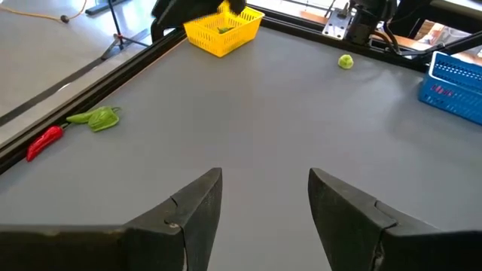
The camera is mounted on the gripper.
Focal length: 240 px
What's the approach-axis offset to the red chili at (53, 135) from the fingertips in mm? Format: JSON
Answer: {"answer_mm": 201}
Distance of the green vegetable at (104, 117) from the lens in mm? Format: JSON
Answer: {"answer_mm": 339}
The gripper needs to line up with the green vegetable at (104, 117); what side-to-side move does that take in mm? Format: JSON Count right as positive.
Answer: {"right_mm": -205}
